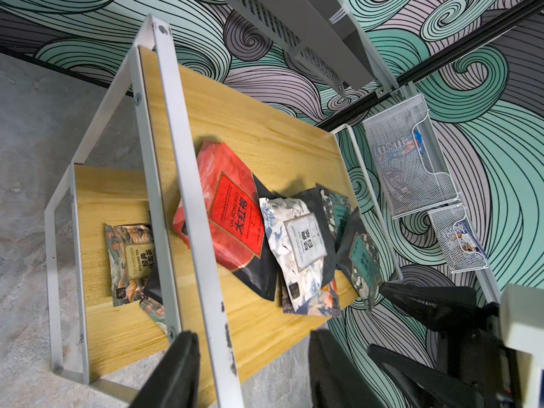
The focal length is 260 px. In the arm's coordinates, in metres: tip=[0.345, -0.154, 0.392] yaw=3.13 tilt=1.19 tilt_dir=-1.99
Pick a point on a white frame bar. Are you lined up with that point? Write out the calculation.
White frame bar: pixel (154, 33)
Going straight down, the gripper lands at: (211, 346)
Error right in the picture ≈ -0.060 m
Error up in the picture ≈ 0.143 m
Picture right, in the arm's axes = (cos(yaw), sin(yaw)) = (cos(3.13), sin(3.13)) = (-1.000, 0.012)
Picture up, in the arm's axes = (-sin(yaw), cos(yaw)) = (-0.012, -1.000)
Move = error right × picture right + error up × picture up = -0.060 × (-1.000, 0.012) + 0.143 × (-0.012, -1.000) = (0.058, -0.144) m
Goal = tip + move = (0.345, -0.154) + (0.058, -0.144) = (0.403, -0.298) m
Distance to move = √(0.058² + (-0.144)²) = 0.155 m
Lined up (within 0.02 m)? 0.155 ≥ 0.02, so no
